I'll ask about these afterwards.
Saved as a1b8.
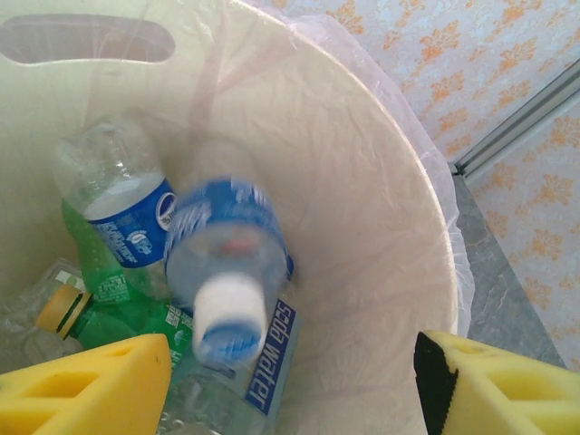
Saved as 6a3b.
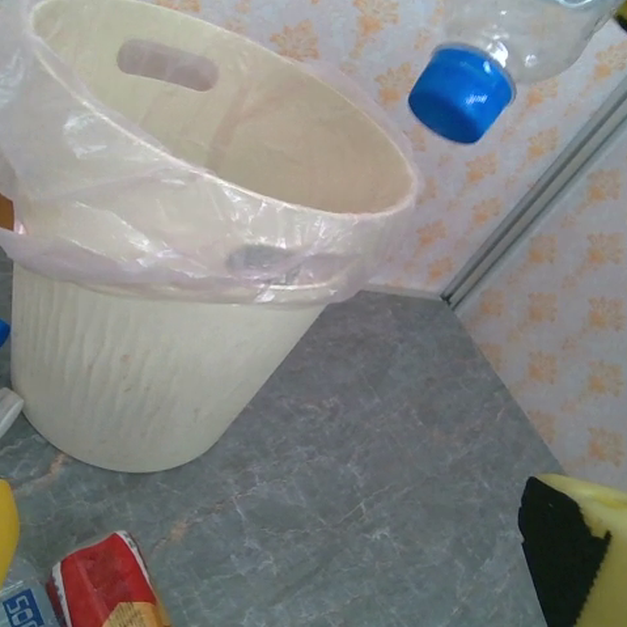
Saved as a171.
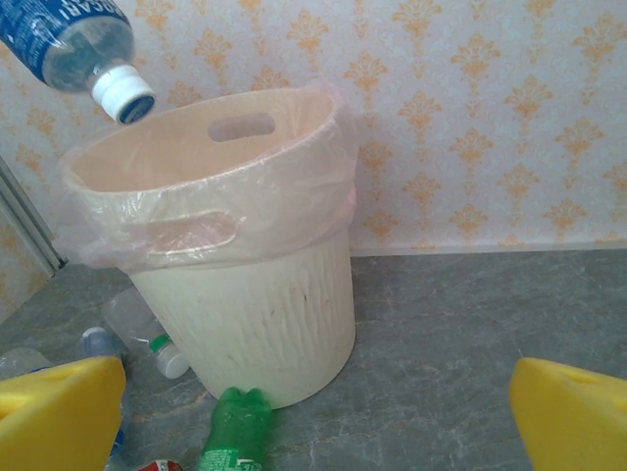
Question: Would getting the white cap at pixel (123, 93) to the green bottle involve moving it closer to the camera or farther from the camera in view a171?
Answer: Farther

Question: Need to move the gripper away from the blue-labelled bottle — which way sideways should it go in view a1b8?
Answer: Right

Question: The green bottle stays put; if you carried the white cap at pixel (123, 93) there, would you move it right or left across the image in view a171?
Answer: Right

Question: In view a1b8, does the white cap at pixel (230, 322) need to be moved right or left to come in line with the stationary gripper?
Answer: Right

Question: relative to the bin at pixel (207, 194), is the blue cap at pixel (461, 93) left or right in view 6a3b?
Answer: Right

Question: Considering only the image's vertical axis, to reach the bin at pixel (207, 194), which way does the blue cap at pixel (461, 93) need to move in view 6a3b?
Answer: Down

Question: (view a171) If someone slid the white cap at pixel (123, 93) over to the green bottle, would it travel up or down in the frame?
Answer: Down

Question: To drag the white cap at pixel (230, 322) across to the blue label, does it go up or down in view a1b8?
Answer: Up

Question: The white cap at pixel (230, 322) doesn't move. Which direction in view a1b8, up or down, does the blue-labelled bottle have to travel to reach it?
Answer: Down

